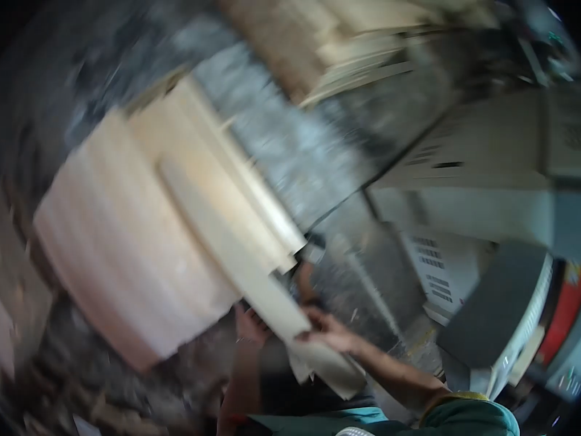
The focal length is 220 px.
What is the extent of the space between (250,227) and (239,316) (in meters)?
0.361

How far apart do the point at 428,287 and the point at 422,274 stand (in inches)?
4.42

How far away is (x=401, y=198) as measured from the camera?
875mm

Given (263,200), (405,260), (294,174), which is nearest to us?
(263,200)

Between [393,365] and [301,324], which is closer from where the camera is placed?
[393,365]

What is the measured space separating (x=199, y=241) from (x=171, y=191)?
196 millimetres

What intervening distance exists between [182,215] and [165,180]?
0.456 ft

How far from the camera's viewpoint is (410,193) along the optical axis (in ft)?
2.641

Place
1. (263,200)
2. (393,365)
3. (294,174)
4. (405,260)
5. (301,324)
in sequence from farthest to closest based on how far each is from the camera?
(405,260)
(294,174)
(263,200)
(301,324)
(393,365)

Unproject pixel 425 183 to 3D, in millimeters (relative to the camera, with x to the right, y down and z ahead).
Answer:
(544, -138, 772)

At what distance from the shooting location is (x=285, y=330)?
0.411m

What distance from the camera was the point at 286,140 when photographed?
104.1 cm

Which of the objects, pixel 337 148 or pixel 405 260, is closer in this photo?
pixel 337 148

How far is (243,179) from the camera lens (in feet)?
2.687

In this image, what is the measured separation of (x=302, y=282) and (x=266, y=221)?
33.3 cm

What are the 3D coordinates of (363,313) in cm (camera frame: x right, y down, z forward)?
(48.0, 61.6, 130.9)

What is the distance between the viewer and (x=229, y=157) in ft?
2.632

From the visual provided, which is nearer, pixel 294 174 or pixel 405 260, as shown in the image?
pixel 294 174

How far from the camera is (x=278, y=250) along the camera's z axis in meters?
0.846

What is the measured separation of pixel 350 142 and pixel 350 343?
0.997 m

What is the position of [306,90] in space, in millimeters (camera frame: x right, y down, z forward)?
(70, -534, 827)

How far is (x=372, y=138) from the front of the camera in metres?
1.134

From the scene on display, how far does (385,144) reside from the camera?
116.1cm
